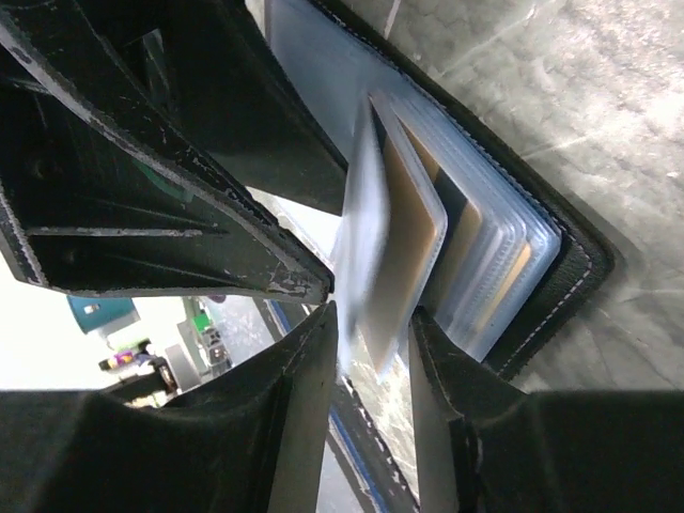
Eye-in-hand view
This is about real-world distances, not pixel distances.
Q: Quick check: how far is the spot at column 129, row 358 from the spot at column 92, row 169?
A: ~283.4 centimeters.
Q: Identify whichever of the spot at column 129, row 358 and the spot at column 429, row 198 lies farther from the camera.
A: The spot at column 129, row 358.
Q: Who's closer to the camera, the spot at column 70, row 376 or the spot at column 394, row 254?
A: The spot at column 394, row 254.
Q: If I'm looking through this camera, how far away is the spot at column 92, row 169?
A: ~12.9 centimeters.
Q: If I'm looking through this camera, how far away is the spot at column 8, row 67?
A: ~10.7 centimeters.
Q: Measure the spot at column 522, row 81 to the spot at column 429, row 198, straight line.
A: ~3.5 centimeters.
Q: Compute the norm of the vector from the spot at column 70, row 376 to the spot at column 394, row 254.
A: ~294.4 centimeters.
